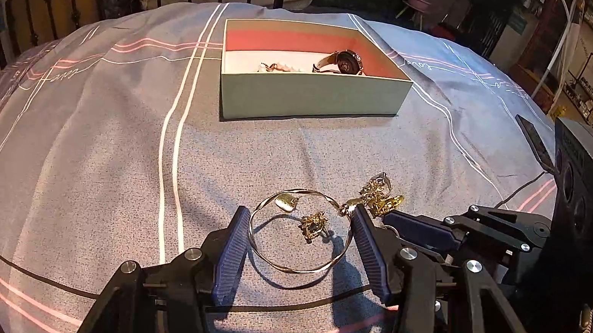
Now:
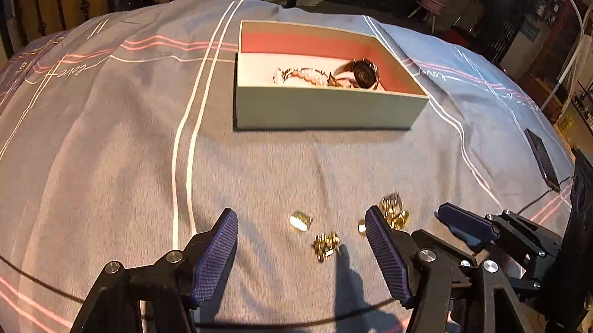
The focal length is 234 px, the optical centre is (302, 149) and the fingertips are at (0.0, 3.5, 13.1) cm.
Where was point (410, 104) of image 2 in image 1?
[395, 89]
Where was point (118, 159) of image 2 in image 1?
[108, 151]
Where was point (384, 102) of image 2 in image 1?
[368, 87]
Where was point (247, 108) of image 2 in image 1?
[232, 97]
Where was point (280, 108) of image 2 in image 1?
[264, 95]
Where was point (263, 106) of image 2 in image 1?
[249, 95]
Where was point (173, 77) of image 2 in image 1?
[162, 74]
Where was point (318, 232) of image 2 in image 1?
[305, 213]
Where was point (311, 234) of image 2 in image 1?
[298, 214]
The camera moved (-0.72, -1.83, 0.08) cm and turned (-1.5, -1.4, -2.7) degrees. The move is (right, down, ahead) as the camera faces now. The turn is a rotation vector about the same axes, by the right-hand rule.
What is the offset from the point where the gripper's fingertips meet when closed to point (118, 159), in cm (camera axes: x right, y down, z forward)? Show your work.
In image 1: (108, 151)
Lens distortion: too large to triangulate
Depth ≈ 14.9 cm
Right of the camera ≈ -15.1 cm
Down from the camera ≈ 0.8 cm
Offset = (right, down, depth) - fingertips = (-15.1, 0.8, 14.9) - (0.0, 3.5, 13.1) = (-15.1, -2.7, 1.8) cm
Would the fingertips close on that exact spot? no
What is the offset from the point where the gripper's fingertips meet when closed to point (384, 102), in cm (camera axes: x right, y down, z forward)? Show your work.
In image 1: (368, 87)
Lens distortion: small
Without the rotation = (368, 87) rotated by (1.5, 1.4, 2.7) degrees = (378, 83)
Shift in y = 83 - 102 = -19 px
Pixels from centre = 83 - 149 = -66 px
Depth = (focal length * move down - pixels from centre * move ahead) / shift = (234 * (-1.83) - (-66) * 0.08) / (-19) = (-428.22 - (-5.28)) / (-19) = -422.94 / (-19) = 22.3 cm
Right of the camera ≈ 8.3 cm
Down from the camera ≈ -4.8 cm
Offset = (right, down, depth) - fingertips = (8.3, -4.8, 22.3) - (0.0, 3.5, 13.1) = (8.3, -8.3, 9.2) cm
Would the fingertips close on that exact spot? no
